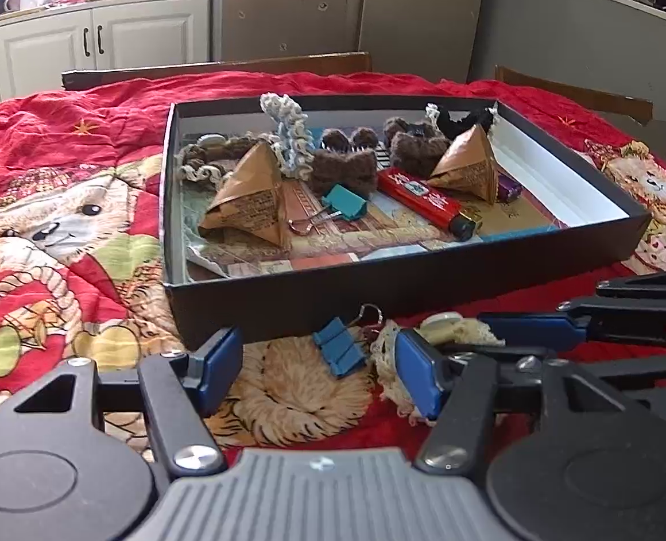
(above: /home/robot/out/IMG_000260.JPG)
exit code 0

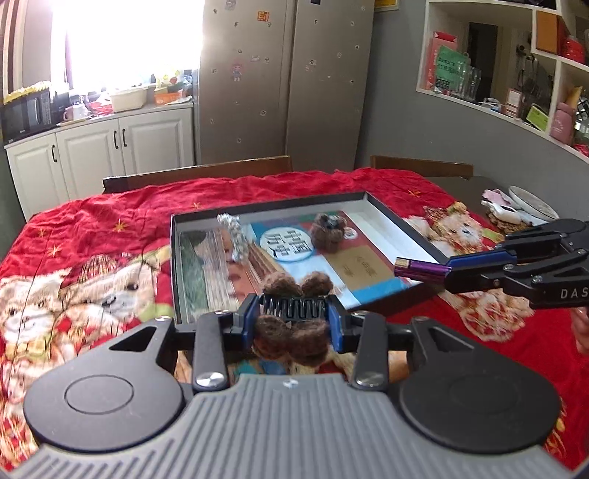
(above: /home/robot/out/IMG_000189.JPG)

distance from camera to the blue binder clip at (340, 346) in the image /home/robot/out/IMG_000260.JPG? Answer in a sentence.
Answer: The blue binder clip at (340, 346) in the image /home/robot/out/IMG_000260.JPG appears at a camera distance of 18.8 centimeters.
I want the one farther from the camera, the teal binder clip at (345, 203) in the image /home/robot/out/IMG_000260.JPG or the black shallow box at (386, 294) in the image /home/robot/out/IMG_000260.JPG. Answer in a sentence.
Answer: Ranking the teal binder clip at (345, 203) in the image /home/robot/out/IMG_000260.JPG and the black shallow box at (386, 294) in the image /home/robot/out/IMG_000260.JPG by depth, the farther comes out as the teal binder clip.
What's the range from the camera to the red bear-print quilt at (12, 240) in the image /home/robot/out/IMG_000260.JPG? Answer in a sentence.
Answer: The distance between the lens and the red bear-print quilt at (12, 240) in the image /home/robot/out/IMG_000260.JPG is 22.0 centimeters.
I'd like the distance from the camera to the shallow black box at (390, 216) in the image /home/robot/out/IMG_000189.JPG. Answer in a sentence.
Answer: The shallow black box at (390, 216) in the image /home/robot/out/IMG_000189.JPG sits 41.0 centimeters from the camera.
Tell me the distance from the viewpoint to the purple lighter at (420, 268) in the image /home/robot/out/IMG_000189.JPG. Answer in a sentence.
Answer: The distance between the lens and the purple lighter at (420, 268) in the image /home/robot/out/IMG_000189.JPG is 18.5 centimeters.
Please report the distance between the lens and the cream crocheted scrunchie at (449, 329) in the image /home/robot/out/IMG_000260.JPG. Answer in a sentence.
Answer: Looking through the camera, the cream crocheted scrunchie at (449, 329) in the image /home/robot/out/IMG_000260.JPG is about 19.1 centimeters away.
